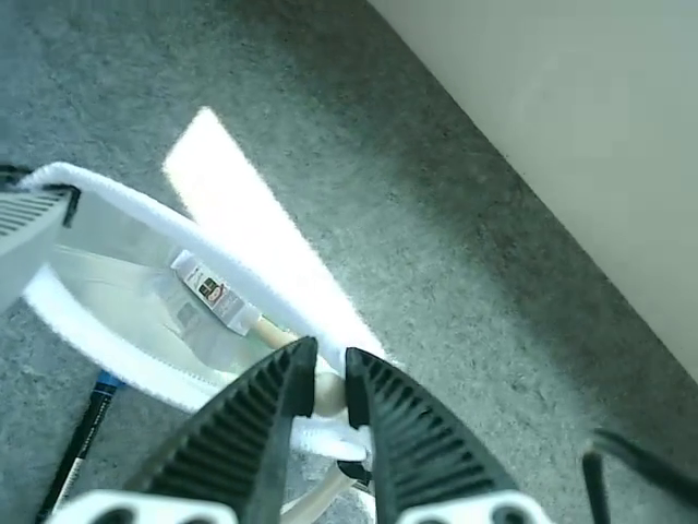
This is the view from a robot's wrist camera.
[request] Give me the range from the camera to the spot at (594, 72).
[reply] It's about 355 millimeters away.
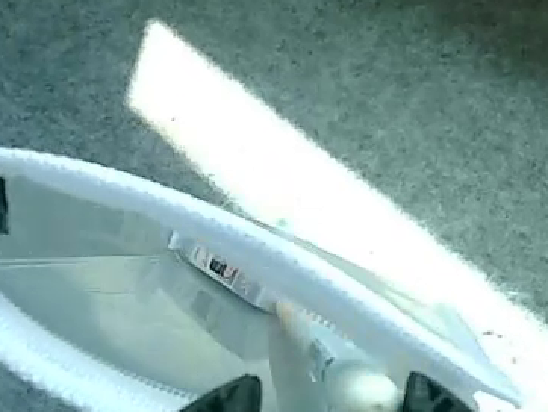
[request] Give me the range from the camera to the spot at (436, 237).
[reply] It's about 333 millimeters away.
